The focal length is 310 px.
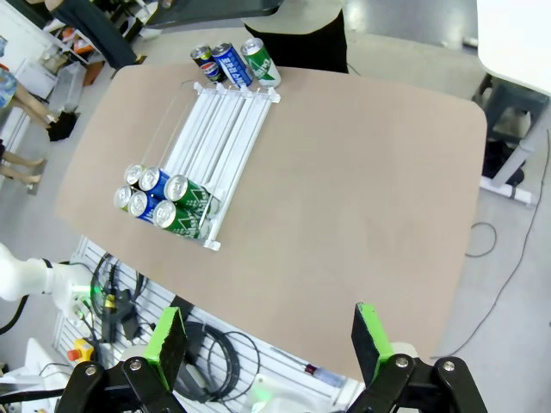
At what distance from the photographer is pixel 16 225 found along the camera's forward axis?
8.360 feet

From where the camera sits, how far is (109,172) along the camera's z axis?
0.836m

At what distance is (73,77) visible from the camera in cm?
251.1

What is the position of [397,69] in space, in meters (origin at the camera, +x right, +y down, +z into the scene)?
(0.703, -0.837, 1.594)

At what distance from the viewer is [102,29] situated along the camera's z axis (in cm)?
185.2

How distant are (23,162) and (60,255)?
4.068 ft

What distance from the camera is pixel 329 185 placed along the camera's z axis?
602mm

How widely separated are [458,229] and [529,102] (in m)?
0.988

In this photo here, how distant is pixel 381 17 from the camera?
172.6 cm

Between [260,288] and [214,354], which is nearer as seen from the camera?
[260,288]

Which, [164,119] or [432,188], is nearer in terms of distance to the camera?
[432,188]

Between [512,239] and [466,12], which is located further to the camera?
[466,12]

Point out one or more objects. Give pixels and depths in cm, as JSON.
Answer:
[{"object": "rack", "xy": [219, 129], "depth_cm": 72.2}, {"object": "mounting rail", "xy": [207, 362], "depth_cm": 73.2}]

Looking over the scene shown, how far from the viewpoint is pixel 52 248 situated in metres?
2.186

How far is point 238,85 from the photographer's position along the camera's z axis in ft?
2.387

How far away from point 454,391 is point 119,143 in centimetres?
98.2

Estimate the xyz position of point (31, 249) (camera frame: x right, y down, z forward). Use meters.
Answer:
(-2.326, 0.339, 2.321)

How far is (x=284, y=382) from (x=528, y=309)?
1.261m
